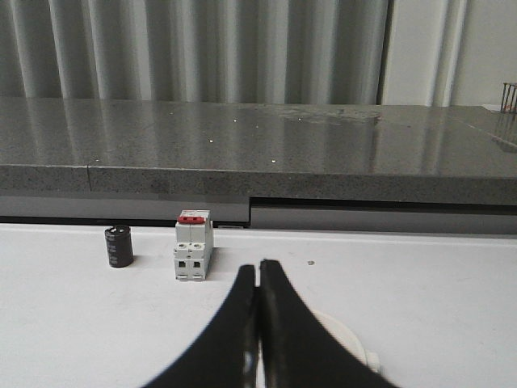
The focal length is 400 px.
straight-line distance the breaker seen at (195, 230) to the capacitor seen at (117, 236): 4 inches.
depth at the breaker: 18 inches.
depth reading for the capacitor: 19 inches.
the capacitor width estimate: 1 inch.
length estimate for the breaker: 3 inches.
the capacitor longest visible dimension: 2 inches.
